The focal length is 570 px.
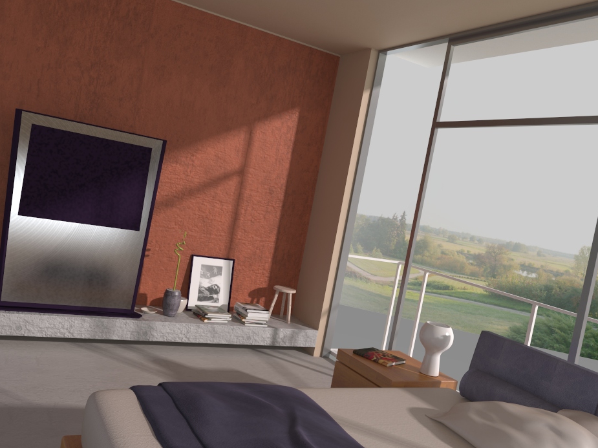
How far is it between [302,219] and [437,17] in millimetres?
2568

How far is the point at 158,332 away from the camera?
5.04 meters

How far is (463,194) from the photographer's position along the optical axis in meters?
21.9

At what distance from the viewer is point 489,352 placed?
352 cm

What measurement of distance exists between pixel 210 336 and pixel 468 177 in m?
18.3

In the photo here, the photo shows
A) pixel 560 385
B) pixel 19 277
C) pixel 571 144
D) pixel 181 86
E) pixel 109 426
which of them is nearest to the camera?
pixel 109 426

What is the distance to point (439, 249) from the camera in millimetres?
22088

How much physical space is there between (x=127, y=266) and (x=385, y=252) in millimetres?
18196

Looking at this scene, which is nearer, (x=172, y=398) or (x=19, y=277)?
(x=172, y=398)

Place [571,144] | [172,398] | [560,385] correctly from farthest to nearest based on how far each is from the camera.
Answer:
[571,144]
[560,385]
[172,398]

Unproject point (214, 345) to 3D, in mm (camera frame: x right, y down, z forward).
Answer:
(-827, 1186, 5586)

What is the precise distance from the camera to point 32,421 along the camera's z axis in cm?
334

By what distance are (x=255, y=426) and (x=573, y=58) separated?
22.5m

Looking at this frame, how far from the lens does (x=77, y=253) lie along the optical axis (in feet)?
15.6

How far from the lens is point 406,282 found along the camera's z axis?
5.01 meters

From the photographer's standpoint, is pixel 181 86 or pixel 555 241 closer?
pixel 181 86

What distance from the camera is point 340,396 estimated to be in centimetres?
305

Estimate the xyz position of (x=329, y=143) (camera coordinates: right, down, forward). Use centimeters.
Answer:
(33, -87, 616)

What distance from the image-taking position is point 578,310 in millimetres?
3521

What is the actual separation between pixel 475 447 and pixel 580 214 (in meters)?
20.9

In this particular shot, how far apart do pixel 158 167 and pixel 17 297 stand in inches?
60.9

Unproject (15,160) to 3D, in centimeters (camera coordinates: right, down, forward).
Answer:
(-222, -50, 449)
